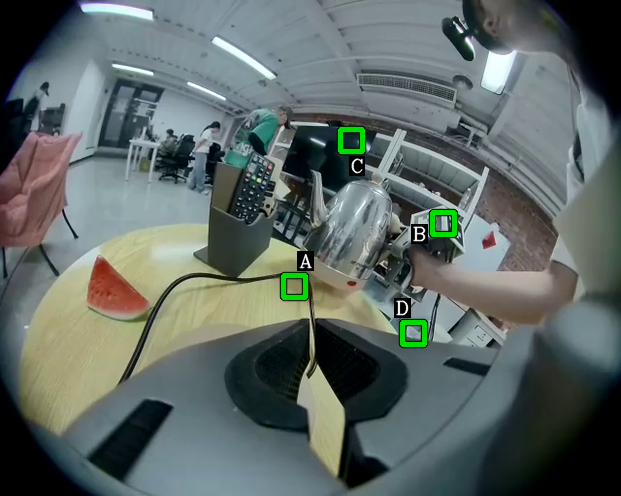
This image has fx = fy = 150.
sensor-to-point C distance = 129 cm
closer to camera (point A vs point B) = point B
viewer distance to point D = 111 cm
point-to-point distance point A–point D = 151 cm
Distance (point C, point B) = 155 cm
